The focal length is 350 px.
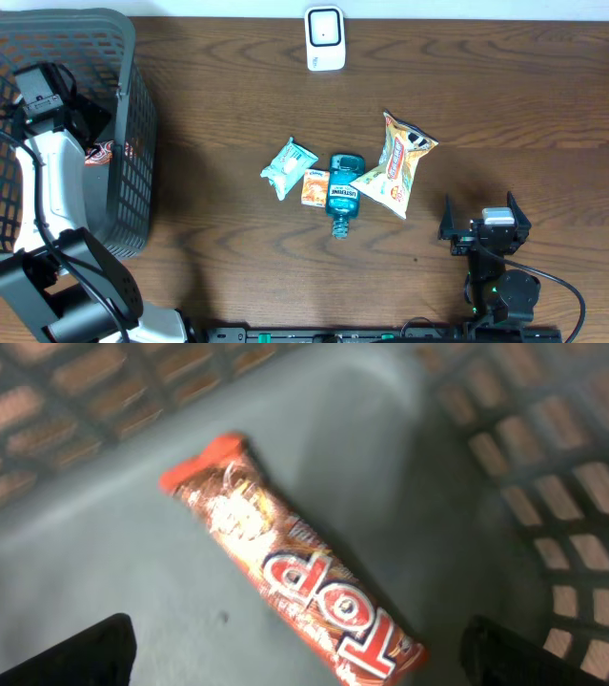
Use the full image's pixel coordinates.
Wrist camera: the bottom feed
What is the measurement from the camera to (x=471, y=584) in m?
0.22

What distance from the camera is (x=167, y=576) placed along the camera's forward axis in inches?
8.03

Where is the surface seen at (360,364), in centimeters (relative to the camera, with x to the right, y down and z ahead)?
(3.6, -9.7, 22.4)

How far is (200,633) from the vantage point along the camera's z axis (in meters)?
0.20

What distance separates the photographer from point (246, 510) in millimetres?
197

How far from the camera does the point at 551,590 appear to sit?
0.696ft

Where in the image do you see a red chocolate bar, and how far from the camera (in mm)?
(294, 585), 192 mm

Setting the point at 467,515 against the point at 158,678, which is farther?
the point at 467,515

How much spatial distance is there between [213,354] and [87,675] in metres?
0.15

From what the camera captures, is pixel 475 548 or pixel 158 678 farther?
pixel 475 548

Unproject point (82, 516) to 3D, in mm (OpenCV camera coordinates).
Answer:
(-132, 1, 202)

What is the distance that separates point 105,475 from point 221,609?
4.14 inches

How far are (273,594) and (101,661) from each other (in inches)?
4.58

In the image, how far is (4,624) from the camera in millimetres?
191

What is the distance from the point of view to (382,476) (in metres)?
0.23

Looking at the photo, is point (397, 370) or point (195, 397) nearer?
point (195, 397)

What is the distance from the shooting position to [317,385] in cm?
22.4
